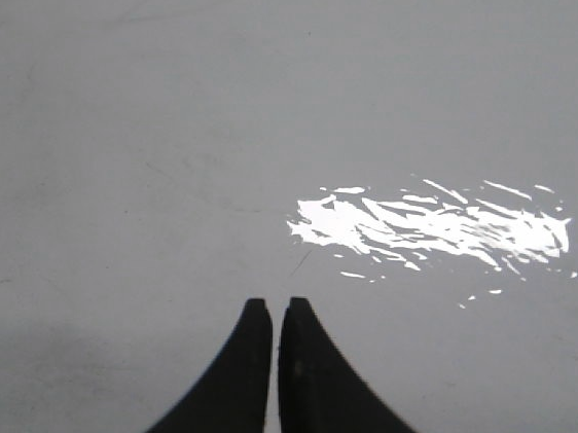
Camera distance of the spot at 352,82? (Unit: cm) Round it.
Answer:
26 centimeters.
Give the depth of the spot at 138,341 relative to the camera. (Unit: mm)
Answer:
204 millimeters.
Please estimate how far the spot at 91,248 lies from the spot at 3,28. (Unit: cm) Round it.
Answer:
13 centimeters.
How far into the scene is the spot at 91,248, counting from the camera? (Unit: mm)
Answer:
214 millimeters.
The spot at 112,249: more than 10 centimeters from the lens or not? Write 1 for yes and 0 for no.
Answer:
1
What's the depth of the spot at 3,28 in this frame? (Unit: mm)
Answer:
253 millimeters.
